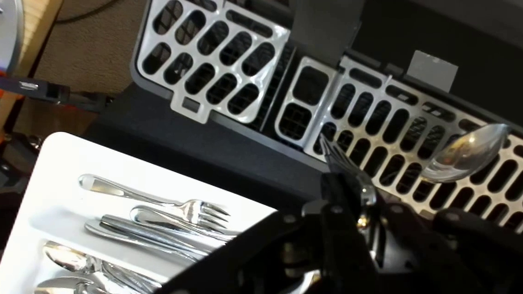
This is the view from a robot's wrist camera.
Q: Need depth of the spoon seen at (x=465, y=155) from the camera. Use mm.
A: About 171 mm from the camera.
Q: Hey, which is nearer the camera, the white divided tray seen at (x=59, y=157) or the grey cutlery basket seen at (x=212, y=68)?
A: It's the grey cutlery basket.
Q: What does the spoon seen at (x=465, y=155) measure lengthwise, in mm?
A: My estimate is 54 mm.
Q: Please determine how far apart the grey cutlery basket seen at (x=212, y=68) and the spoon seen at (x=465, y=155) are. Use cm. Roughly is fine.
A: That's roughly 16 cm.
